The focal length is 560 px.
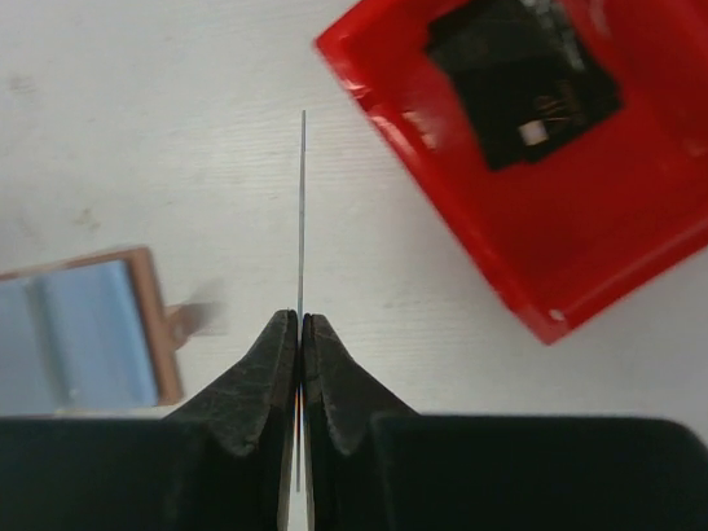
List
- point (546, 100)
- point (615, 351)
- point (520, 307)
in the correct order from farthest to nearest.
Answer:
point (615, 351), point (546, 100), point (520, 307)

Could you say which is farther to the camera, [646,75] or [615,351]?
[615,351]

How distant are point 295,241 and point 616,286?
0.561ft

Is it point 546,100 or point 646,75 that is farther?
point 546,100

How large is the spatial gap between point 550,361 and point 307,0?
0.243 m

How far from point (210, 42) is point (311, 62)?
2.48 inches

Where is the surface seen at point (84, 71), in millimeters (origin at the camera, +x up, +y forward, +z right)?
(122, 338, -170)

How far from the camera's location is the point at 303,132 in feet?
1.059

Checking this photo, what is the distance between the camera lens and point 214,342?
0.356 metres

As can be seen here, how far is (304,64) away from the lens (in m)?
0.316

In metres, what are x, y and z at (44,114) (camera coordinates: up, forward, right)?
(0.098, 0.347, -0.202)

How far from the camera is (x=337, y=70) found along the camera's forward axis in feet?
0.766

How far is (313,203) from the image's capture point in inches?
12.96

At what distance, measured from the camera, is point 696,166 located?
0.284m

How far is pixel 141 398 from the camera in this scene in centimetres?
37.1

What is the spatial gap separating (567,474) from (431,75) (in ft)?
0.961

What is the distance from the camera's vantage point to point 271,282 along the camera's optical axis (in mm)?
342

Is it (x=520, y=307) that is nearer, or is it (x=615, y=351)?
(x=520, y=307)

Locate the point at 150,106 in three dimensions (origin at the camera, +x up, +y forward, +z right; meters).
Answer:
(0.098, 0.335, -0.125)

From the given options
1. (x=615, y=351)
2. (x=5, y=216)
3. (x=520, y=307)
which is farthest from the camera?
(x=5, y=216)

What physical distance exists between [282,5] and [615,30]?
0.171 m

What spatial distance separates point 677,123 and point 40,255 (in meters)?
0.381

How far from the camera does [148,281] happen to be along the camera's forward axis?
1.167ft
